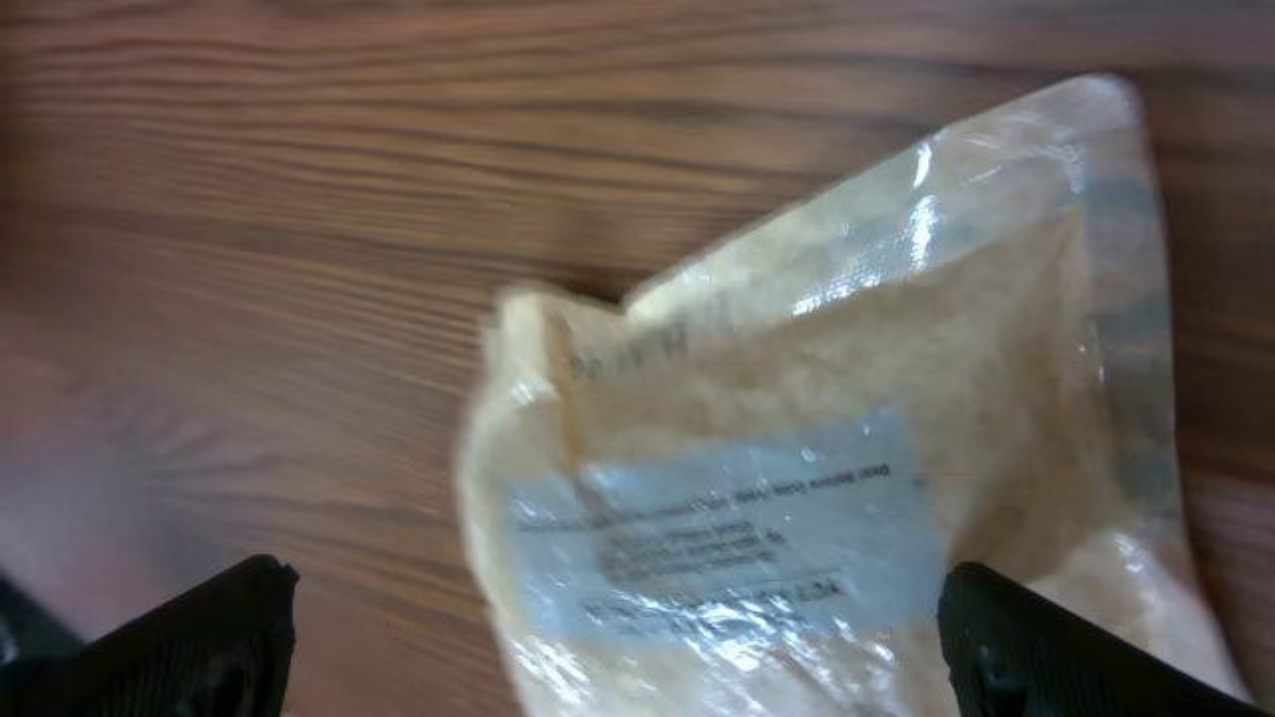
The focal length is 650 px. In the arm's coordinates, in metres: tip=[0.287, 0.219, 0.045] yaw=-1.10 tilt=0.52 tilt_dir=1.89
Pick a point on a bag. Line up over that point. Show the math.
Bag: pixel (861, 409)
Spot straight below the gripper: (735, 468)
Offset right in the picture ~ 0.022 m
Offset up in the picture ~ 0.016 m
Picture right, in the arm's axes = (cos(yaw), sin(yaw)) = (cos(-1.10), sin(-1.10)) = (0.454, -0.891)
Picture up, in the arm's axes = (-sin(yaw), cos(yaw)) = (0.891, 0.454)
Move = offset right * picture right + offset up * picture up = 0.022 * (0.454, -0.891) + 0.016 * (0.891, 0.454) = (0.024, -0.012) m
Goal = tip + move = (0.287, 0.219) + (0.024, -0.012) = (0.311, 0.207) m
Length of the move = sqrt(0.024**2 + (-0.012)**2) = 0.027 m
Lined up to begin with (within 0.02 m)? 0.027 >= 0.02, so no
